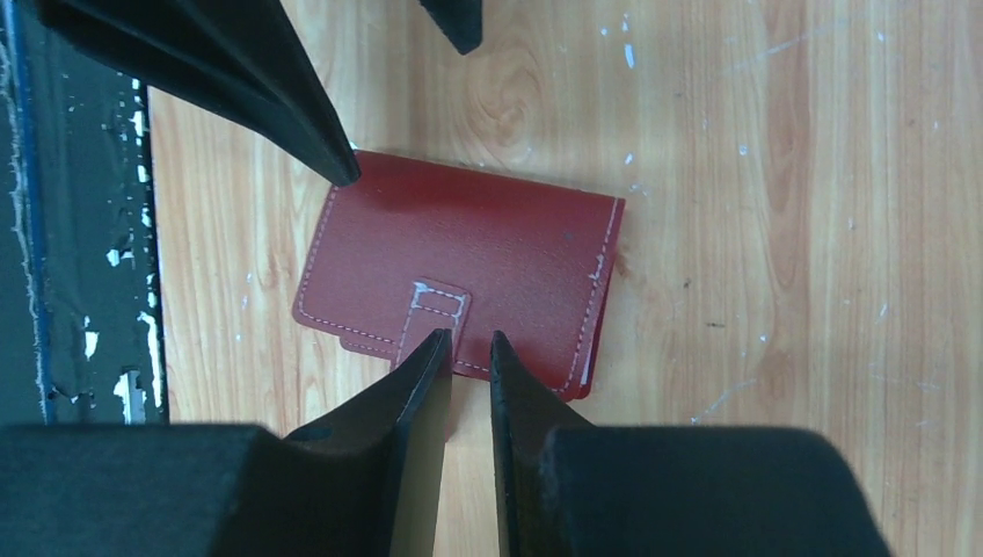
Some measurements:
**Range to the red cover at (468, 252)? In mm, please.**
Approximately 171 mm.

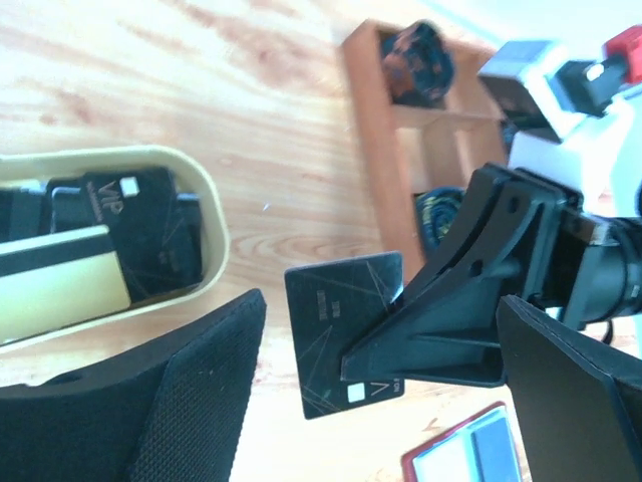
**Range to the black card at (132, 196)? In mm, please.**
Approximately 283 mm.

